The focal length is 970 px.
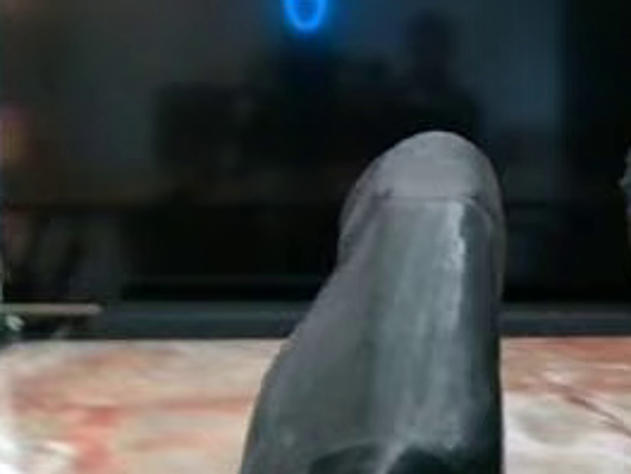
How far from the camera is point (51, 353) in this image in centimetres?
89.6

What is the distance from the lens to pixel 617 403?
0.715 metres

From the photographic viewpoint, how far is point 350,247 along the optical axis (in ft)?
0.263

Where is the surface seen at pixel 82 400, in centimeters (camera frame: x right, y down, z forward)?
(-18.0, 12.7, 77.7)

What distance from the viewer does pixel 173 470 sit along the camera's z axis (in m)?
0.634

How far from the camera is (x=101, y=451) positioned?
67.0cm

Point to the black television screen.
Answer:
(369,77)

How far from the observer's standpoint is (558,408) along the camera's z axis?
709 millimetres

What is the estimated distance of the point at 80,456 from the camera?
66.2 centimetres

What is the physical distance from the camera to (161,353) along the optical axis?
0.892m
